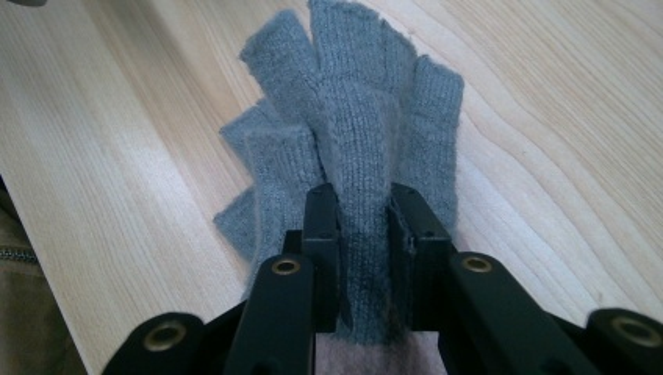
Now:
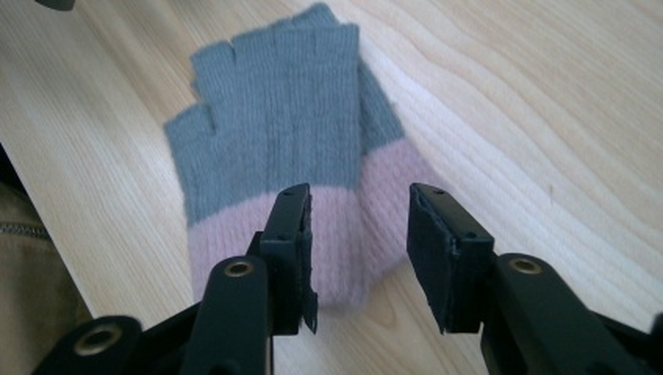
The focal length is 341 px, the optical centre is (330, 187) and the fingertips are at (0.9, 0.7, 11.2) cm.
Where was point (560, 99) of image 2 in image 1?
[618, 196]
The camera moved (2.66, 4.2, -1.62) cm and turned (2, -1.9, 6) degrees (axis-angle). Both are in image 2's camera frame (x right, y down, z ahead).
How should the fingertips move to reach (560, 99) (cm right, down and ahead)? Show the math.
In image 1: (618, 196)
Lens distortion: small
With the camera's turn undone = (618, 196) rotated by (-2, 1.9, -6) degrees = (638, 177)
Shift in x = 638 - 560 = 78 px
Pixels from centre = 638 - 330 = 308 px
Depth = (focal length × move right - pixels from centre × move ahead) / shift = (341 × 2.66 - 308 × (-1.62)) / 78 = (907.06 - (-498.96)) / 78 = 1406.02 / 78 = 18.0 cm
Right of the camera = (x - centre x) × depth / focal length = (560 - 330) × 18.0 / 341 = 12.1 cm
Down from the camera = (y - centre y) × depth / focal length = (99 - 187) × 18.0 / 341 = -4.6 cm
Offset = (right, down, depth) - fingertips = (12.1, -4.6, 18.0) - (0.9, 0.7, 11.2) = (11.2, -5.3, 6.8) cm
Between the fingers? no
